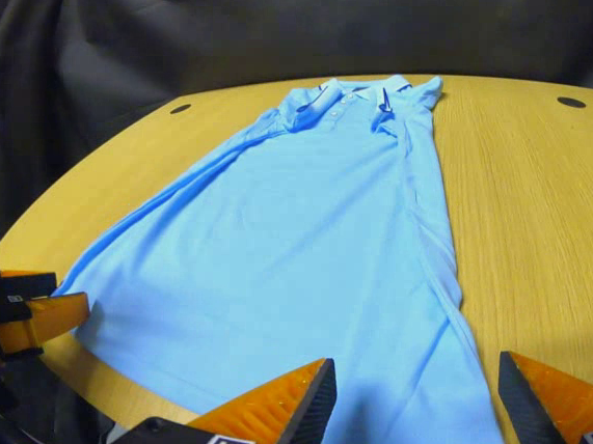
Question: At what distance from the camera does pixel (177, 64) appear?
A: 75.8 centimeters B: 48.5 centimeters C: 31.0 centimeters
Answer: A

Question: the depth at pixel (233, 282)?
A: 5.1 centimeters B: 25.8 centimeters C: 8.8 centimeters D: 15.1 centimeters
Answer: B

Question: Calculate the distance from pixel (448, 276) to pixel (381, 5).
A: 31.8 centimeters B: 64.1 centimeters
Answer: B

